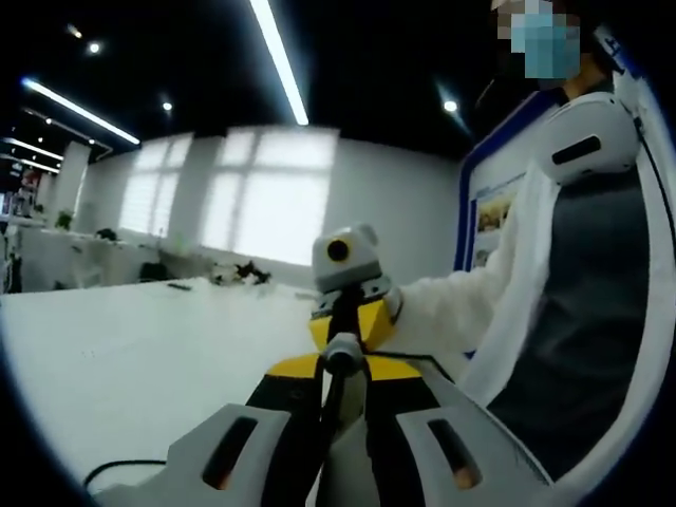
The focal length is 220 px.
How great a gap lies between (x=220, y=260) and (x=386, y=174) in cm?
235.3

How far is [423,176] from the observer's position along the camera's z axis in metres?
2.58

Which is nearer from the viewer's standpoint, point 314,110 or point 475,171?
point 475,171

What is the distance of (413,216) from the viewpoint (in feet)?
8.47

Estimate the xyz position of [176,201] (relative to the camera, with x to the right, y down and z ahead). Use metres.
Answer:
(-2.404, -0.804, 2.582)

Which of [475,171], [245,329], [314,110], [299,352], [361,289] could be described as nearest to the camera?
[361,289]

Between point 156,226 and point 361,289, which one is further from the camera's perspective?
point 156,226

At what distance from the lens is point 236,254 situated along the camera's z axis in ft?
8.51

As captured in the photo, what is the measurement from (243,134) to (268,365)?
3.08 m

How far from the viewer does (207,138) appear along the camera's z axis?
8.513 ft

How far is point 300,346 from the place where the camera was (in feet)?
2.52

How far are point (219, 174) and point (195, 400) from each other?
2999 millimetres

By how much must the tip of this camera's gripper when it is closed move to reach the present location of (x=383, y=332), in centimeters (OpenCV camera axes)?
(2.8, -0.3, 4.0)

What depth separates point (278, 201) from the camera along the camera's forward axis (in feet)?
8.54

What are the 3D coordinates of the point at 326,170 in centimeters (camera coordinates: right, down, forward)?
(-16.7, -104.3, 260.1)

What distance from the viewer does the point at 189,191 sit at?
2587mm

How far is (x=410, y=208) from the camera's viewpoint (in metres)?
2.58

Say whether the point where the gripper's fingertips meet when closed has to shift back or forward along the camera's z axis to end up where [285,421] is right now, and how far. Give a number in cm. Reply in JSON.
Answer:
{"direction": "back", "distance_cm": 6.5}

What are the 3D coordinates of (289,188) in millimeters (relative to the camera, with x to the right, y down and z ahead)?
(-618, -822, 2603)

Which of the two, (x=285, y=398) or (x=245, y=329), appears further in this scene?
(x=245, y=329)

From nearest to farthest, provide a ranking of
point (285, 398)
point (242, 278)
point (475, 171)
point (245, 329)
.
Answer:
point (285, 398) < point (245, 329) < point (242, 278) < point (475, 171)

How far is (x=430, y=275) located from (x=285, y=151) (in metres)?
2.39

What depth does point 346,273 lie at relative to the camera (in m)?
0.24

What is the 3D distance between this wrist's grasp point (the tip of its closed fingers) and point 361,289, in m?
0.12

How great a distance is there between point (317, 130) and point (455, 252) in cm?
237.5

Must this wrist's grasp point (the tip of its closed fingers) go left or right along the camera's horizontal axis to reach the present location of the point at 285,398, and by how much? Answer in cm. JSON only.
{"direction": "left", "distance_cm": 2.2}

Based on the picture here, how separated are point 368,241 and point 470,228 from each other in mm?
2372
